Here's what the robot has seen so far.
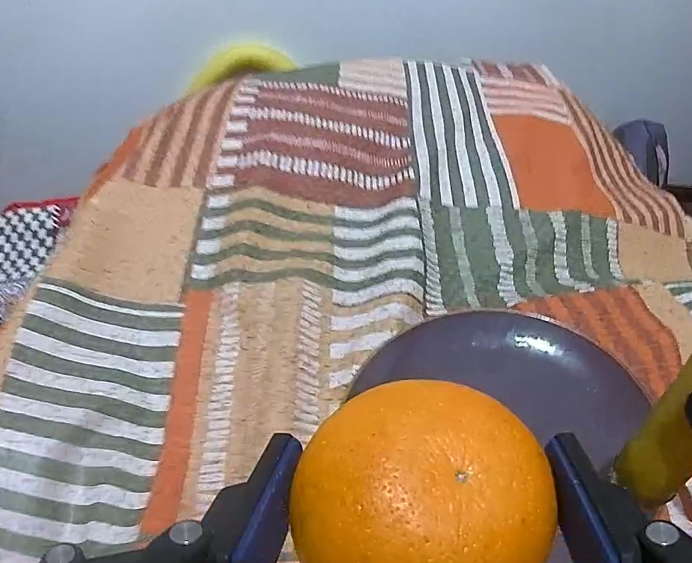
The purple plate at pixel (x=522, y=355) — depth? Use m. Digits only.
0.279
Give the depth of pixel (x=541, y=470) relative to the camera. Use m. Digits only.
0.086
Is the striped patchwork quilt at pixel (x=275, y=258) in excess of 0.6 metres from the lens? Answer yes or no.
No
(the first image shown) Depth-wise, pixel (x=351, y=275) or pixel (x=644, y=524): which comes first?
pixel (x=644, y=524)
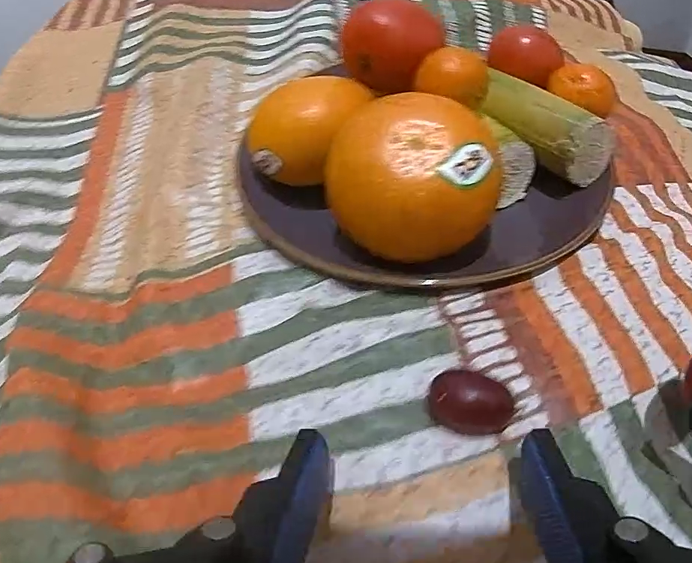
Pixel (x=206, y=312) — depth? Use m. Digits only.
0.183
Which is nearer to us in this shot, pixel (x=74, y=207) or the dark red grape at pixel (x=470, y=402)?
dark red grape at pixel (x=470, y=402)
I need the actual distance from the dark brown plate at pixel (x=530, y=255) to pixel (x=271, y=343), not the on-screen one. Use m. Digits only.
0.108
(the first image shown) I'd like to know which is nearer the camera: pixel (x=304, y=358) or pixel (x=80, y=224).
pixel (x=304, y=358)
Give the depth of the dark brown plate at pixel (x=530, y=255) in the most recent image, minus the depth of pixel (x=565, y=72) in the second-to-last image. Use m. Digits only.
-1.063
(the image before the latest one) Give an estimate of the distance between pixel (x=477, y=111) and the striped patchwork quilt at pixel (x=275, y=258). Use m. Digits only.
0.335
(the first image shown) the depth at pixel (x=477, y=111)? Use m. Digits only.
0.527
